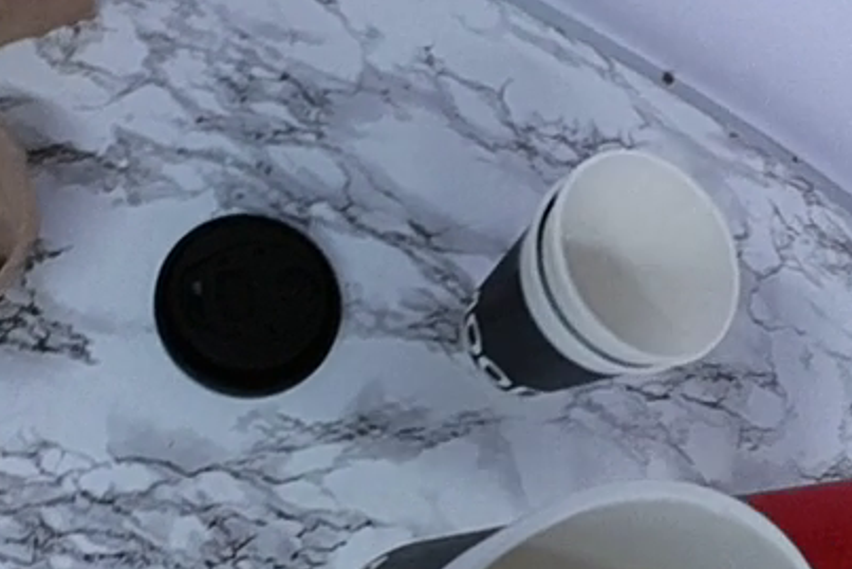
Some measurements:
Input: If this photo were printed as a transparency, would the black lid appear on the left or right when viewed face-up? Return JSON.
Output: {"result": "left"}
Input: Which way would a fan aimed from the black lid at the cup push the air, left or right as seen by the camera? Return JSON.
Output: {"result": "right"}
